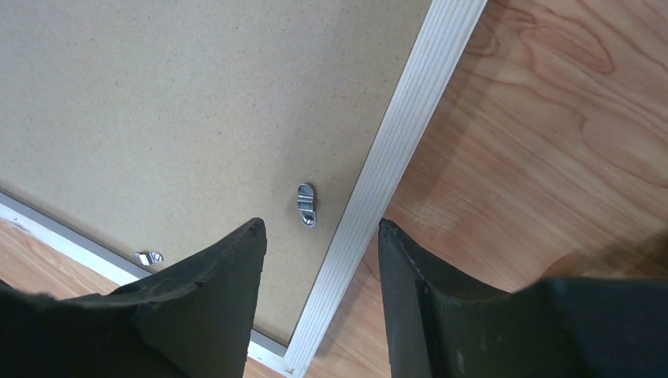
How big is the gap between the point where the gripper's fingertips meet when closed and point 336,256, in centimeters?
1.8

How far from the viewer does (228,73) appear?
0.477 ft

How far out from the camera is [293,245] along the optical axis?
0.172m

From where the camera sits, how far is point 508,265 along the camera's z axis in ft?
0.499

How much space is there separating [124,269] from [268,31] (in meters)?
0.171

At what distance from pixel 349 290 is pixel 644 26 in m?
0.161

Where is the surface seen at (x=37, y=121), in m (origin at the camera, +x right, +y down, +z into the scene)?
(-0.169, -0.038, 0.193)

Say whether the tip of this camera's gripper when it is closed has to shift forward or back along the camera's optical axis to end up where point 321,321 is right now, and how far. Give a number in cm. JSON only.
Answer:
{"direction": "forward", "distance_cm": 2.8}

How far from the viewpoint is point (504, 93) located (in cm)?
12.6

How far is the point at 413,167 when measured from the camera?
148 millimetres

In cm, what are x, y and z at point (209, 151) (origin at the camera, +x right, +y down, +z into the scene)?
(-5.8, -1.7, 16.4)

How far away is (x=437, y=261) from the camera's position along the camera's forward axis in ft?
0.310

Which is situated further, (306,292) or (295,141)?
(306,292)

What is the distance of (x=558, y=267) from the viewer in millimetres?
145

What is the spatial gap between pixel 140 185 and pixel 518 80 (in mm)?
189

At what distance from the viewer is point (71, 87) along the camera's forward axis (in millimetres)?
175

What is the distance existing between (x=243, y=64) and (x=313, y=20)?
0.115 feet

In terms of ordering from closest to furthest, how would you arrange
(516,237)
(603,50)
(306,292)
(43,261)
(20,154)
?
1. (603,50)
2. (516,237)
3. (306,292)
4. (20,154)
5. (43,261)

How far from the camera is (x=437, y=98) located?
4.58 inches

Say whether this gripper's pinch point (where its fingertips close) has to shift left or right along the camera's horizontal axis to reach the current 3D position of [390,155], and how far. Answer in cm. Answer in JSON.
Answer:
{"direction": "right", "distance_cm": 2.9}

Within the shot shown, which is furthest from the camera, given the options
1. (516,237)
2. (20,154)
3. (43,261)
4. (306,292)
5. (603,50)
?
(43,261)

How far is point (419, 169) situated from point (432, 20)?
6.1 cm

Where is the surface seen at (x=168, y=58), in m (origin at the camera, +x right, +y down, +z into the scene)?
(-0.072, -0.057, 0.150)

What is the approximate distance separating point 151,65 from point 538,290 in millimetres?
171

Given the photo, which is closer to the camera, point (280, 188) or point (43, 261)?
point (280, 188)

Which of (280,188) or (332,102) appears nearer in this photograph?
(332,102)

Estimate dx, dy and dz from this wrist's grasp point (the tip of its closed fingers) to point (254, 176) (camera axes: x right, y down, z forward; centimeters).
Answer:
(-3.0, -2.3, 1.3)
